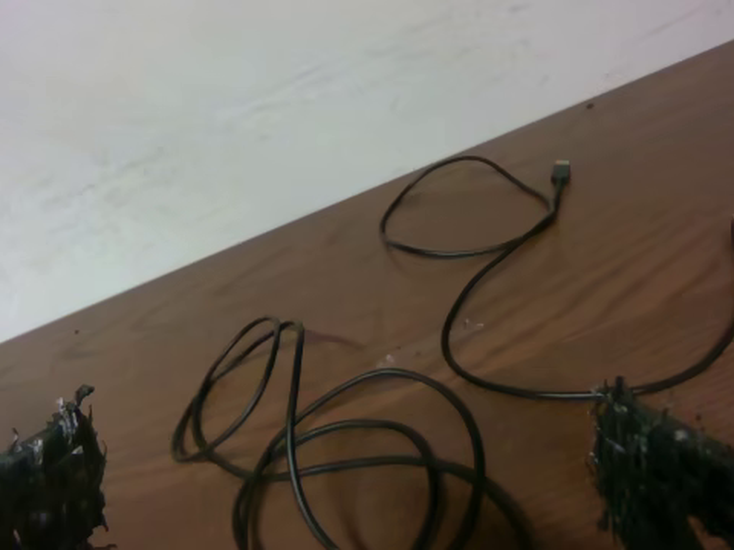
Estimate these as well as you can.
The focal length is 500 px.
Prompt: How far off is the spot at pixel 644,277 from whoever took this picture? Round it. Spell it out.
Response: Thirty-four centimetres

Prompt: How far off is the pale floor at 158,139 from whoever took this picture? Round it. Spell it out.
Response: Fifty-five centimetres

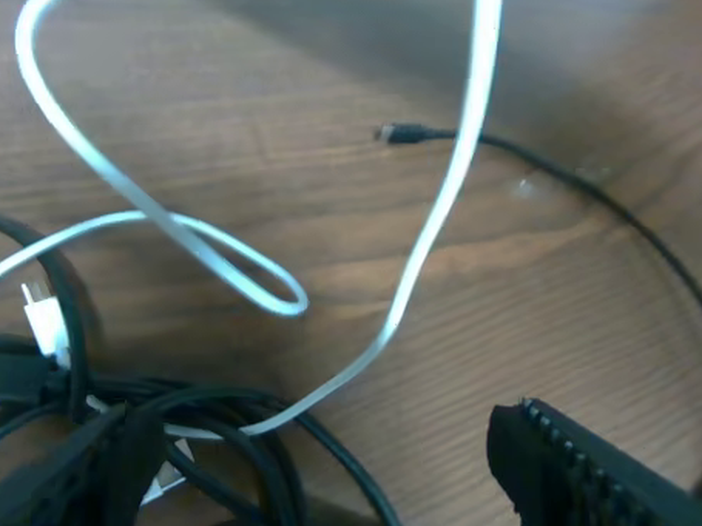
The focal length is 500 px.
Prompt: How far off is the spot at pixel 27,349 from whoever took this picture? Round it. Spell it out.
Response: Sixteen centimetres

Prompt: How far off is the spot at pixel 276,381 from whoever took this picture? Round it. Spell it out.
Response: Nineteen centimetres

